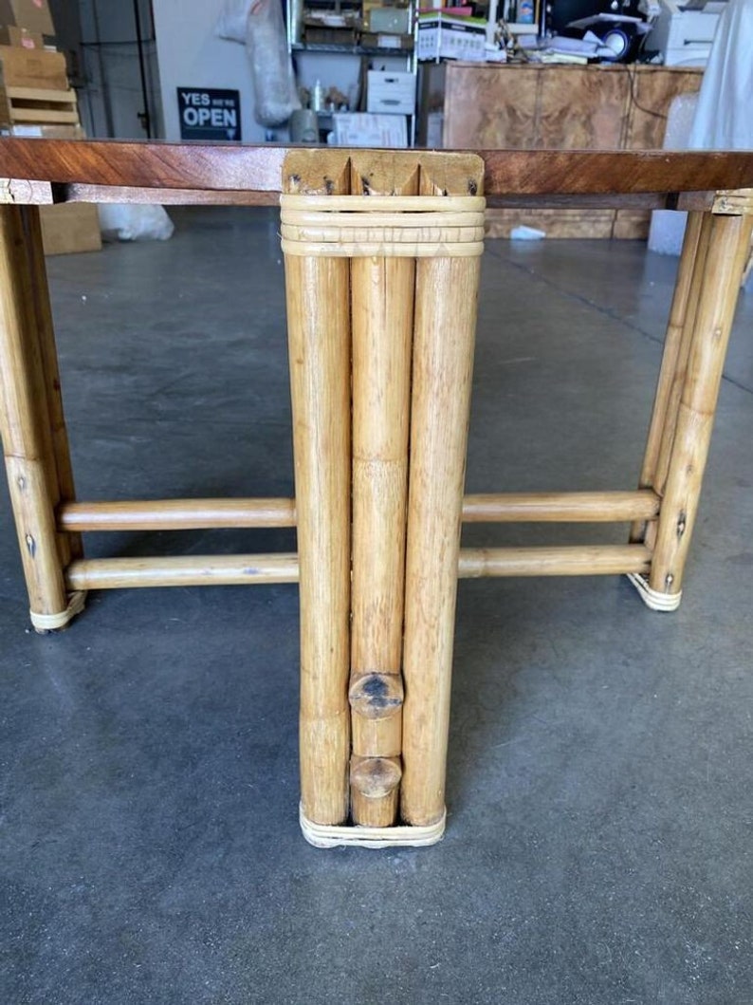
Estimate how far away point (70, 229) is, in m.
4.570
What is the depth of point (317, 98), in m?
6.422
